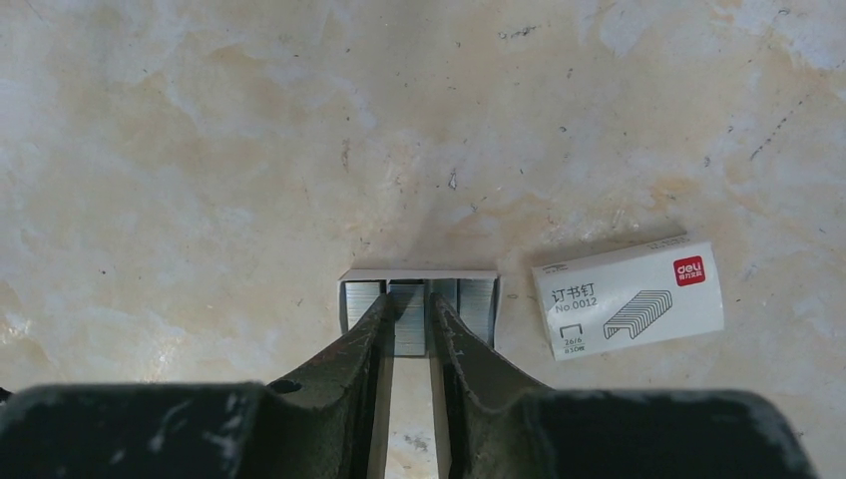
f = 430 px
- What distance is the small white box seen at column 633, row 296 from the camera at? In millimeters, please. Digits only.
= 136
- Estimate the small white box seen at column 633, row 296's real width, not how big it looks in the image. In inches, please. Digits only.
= 1.2
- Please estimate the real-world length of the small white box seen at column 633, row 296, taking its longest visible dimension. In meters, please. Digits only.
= 0.054
